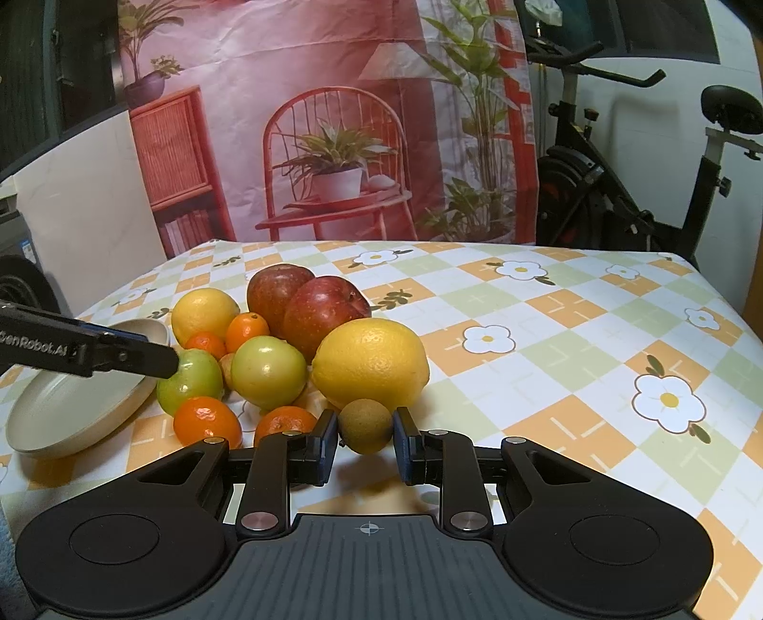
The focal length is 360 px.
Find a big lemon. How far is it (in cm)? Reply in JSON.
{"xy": [369, 358], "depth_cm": 17.6}
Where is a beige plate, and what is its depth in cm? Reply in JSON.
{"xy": [94, 401], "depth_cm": 24.8}
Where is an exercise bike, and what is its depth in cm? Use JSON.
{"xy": [586, 207], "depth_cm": 99.5}
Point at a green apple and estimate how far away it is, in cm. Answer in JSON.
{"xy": [200, 375], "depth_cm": 20.6}
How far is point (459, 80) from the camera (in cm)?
86.4
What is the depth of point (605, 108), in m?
0.958
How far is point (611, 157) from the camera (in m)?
1.039
